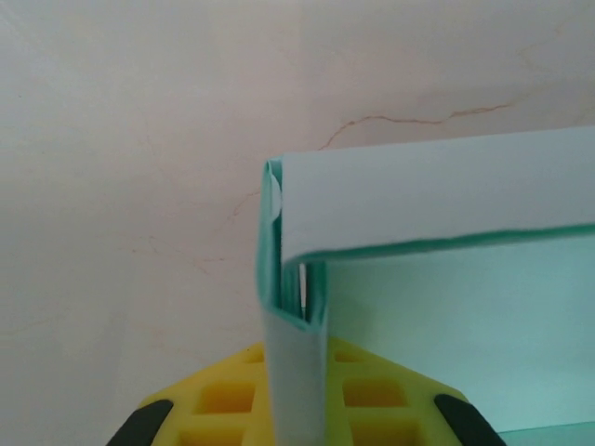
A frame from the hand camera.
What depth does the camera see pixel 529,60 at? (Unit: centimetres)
about 16.3 cm

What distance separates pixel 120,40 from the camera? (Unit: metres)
about 0.180 m

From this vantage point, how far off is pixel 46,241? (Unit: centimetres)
about 15.1 cm

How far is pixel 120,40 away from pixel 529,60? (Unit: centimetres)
about 19.4 cm

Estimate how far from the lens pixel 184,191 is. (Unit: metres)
about 0.153 m

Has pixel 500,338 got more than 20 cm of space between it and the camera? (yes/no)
no

